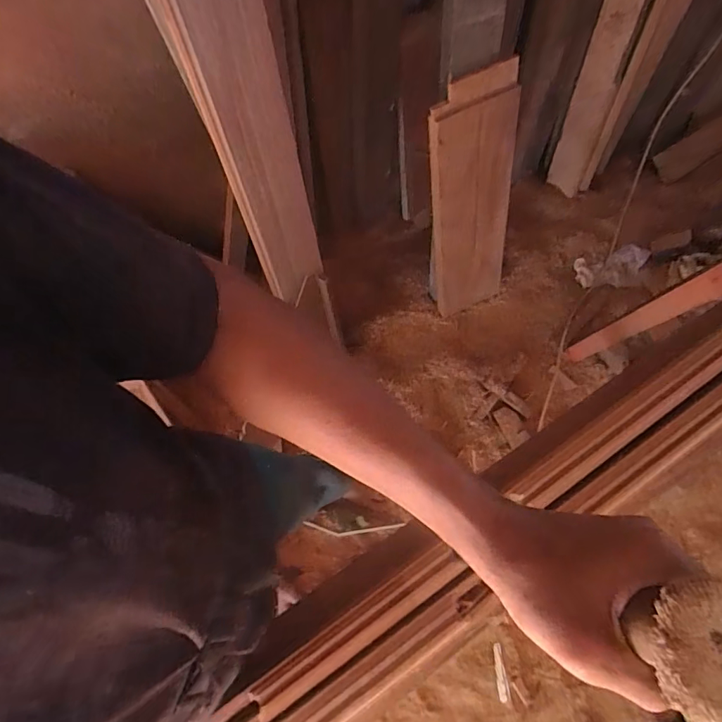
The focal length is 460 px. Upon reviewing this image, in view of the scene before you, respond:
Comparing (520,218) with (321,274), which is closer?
(321,274)

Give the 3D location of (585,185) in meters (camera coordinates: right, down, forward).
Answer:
(0.632, -0.494, 1.291)

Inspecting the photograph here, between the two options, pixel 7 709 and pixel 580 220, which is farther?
pixel 580 220

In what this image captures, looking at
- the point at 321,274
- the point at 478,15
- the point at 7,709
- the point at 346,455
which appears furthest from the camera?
the point at 321,274

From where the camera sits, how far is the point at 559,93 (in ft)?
3.631

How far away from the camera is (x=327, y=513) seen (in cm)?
118.4

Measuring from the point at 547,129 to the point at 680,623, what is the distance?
4.194 feet

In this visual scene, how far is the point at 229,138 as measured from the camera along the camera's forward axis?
2.404 ft

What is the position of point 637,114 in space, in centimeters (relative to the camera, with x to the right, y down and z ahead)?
(68.9, -61.5, 114.5)

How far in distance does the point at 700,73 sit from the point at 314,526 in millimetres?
1431

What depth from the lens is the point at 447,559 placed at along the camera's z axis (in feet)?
1.535

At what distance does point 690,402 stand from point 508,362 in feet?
2.494

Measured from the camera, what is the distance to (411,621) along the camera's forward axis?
45.6 centimetres

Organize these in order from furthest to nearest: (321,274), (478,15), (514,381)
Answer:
(514,381)
(321,274)
(478,15)

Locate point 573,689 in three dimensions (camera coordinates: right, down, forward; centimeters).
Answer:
(48.0, 74.3, 104.0)

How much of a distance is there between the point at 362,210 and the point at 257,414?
1.150 meters

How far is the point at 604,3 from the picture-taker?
36.22 inches

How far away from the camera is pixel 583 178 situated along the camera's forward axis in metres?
1.276

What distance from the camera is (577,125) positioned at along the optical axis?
3.857 feet

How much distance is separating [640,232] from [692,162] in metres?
0.200

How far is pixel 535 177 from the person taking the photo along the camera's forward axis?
1287 mm

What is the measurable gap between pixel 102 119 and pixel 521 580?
3.373 feet

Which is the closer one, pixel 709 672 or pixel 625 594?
pixel 709 672
